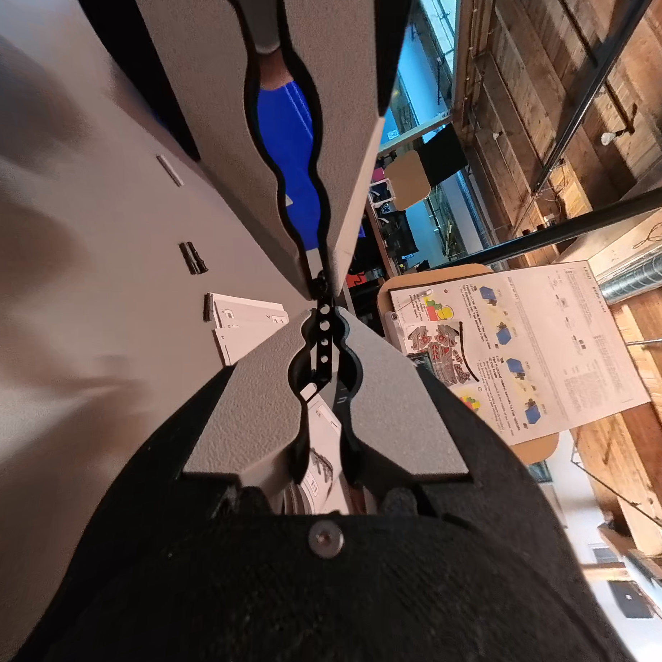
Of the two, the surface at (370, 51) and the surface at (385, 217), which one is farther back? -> The surface at (385, 217)
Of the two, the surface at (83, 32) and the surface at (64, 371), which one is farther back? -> The surface at (83, 32)
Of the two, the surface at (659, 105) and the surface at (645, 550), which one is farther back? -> The surface at (645, 550)
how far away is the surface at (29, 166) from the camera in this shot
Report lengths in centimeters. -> 13.4 cm
